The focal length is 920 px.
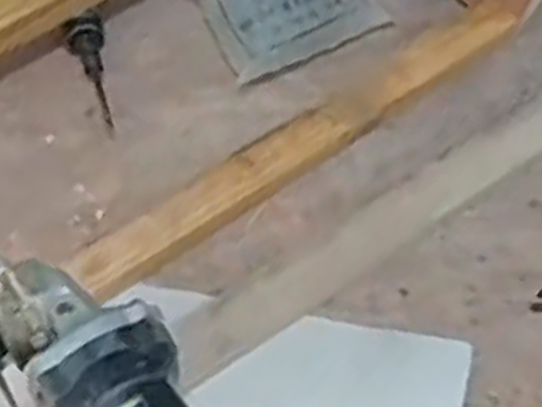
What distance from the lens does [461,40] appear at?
2.810ft

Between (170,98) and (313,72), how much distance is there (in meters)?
0.146

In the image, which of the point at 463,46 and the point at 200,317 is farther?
the point at 463,46

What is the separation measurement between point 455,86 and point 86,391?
539 mm

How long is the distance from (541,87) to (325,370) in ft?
1.129

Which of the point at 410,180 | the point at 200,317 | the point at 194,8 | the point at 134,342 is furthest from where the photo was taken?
the point at 194,8

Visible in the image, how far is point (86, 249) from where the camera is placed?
28.95 inches

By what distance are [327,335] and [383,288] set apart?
6.9 centimetres

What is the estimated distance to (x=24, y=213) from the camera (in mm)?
807

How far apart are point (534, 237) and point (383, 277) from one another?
0.136 m

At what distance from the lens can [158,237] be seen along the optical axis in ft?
2.485

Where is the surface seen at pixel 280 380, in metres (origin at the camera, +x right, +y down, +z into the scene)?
(0.007, 0.138, 0.715)

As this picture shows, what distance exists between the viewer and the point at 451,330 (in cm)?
75.6

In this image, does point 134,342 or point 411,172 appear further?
point 411,172

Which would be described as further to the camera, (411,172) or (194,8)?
(194,8)

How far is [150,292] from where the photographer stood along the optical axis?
2.478 ft

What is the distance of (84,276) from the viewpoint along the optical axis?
2.388ft

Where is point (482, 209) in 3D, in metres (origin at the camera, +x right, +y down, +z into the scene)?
(0.185, 0.005, 0.816)

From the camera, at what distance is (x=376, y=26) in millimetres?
917

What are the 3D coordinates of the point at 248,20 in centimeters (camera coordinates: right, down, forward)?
(-2.1, -16.9, 84.6)

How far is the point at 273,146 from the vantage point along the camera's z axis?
0.775 metres

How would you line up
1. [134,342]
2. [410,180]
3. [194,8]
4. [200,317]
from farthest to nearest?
[194,8] > [410,180] > [200,317] > [134,342]

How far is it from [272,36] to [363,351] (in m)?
0.303
